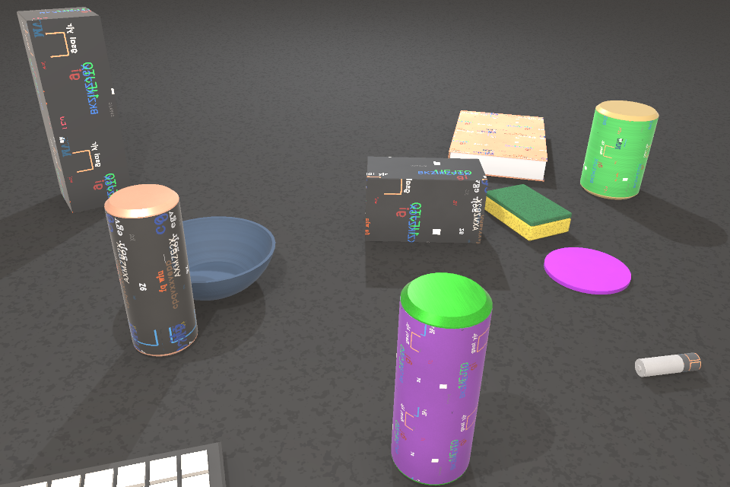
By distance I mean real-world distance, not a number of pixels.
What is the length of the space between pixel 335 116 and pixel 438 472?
2.525 feet

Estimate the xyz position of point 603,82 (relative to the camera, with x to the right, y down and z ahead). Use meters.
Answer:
(0.505, -0.341, 1.297)

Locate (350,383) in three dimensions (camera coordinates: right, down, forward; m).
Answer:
(-0.011, 0.109, 0.479)

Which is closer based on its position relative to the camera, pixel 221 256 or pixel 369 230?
pixel 221 256

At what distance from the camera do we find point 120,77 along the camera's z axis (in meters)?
1.254

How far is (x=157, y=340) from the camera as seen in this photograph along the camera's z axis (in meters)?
0.488

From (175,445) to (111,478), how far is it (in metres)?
0.052

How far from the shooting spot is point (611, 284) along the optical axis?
1.975 ft

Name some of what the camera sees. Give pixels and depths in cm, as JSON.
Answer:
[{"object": "coaster", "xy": [587, 271], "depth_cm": 62.3}, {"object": "book", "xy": [502, 144], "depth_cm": 86.9}]

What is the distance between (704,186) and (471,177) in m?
0.391

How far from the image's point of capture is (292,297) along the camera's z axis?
57.8cm

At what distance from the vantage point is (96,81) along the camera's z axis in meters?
0.674

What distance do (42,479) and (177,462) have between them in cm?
8.1

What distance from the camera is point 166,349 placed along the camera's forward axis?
49.5 cm

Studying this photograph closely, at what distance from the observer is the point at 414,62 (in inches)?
55.81

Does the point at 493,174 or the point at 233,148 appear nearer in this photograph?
the point at 493,174

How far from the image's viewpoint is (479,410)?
45.6 centimetres

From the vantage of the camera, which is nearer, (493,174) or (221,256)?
(221,256)
